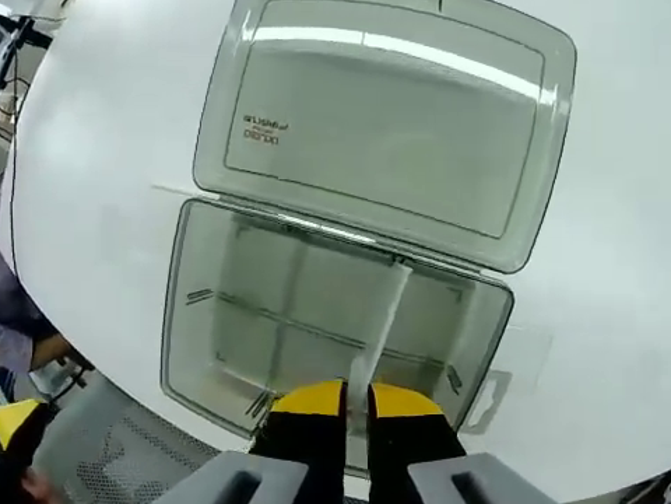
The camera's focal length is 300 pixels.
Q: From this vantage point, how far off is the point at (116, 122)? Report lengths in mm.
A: 199
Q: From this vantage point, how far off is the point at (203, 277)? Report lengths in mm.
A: 166
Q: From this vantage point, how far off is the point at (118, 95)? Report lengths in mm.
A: 200
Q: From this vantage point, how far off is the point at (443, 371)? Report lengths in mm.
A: 158
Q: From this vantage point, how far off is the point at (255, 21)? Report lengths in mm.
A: 110
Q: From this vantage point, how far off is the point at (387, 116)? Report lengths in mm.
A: 116
